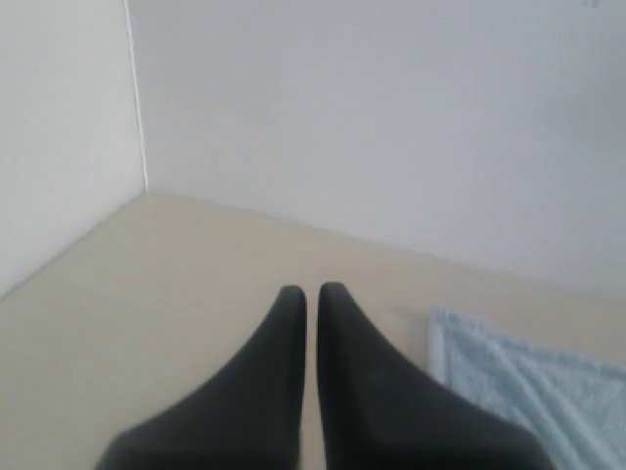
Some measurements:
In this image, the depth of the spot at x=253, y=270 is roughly 24.8 inches.
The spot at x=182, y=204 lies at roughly 30.2 inches from the camera.
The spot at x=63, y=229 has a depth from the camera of 24.0 inches.
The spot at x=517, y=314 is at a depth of 23.4 inches.
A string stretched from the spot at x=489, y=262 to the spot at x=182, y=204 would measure 18.4 inches.
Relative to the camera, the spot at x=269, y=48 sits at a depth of 23.2 inches.
